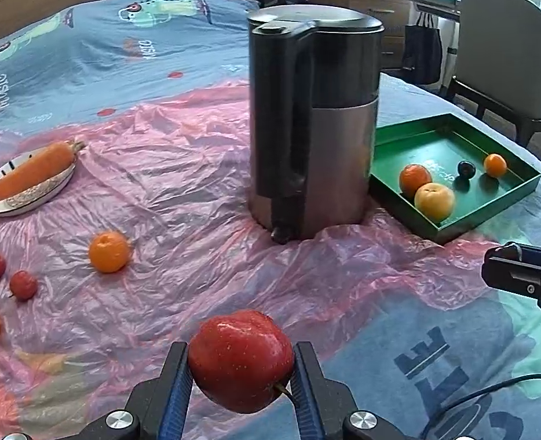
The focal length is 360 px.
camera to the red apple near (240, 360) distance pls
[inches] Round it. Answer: 4 in
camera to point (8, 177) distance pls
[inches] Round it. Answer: 18 in
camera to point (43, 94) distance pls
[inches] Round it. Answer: 35 in
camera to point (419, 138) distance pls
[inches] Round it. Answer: 23 in
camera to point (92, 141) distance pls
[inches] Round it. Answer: 23 in
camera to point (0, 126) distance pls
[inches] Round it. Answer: 29 in
